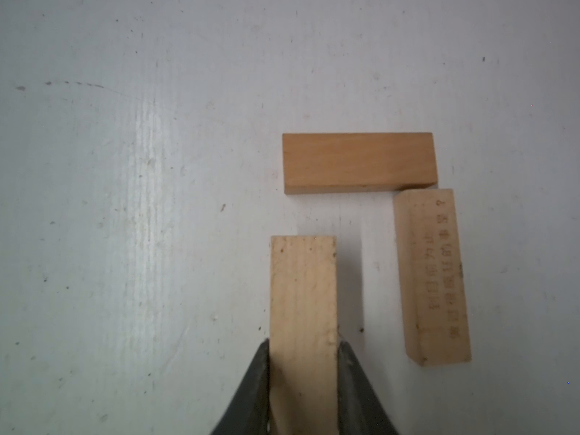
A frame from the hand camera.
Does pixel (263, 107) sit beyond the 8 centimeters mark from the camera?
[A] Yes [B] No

A

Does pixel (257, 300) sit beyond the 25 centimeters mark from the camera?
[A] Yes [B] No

B

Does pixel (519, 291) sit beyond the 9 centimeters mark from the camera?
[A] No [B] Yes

B

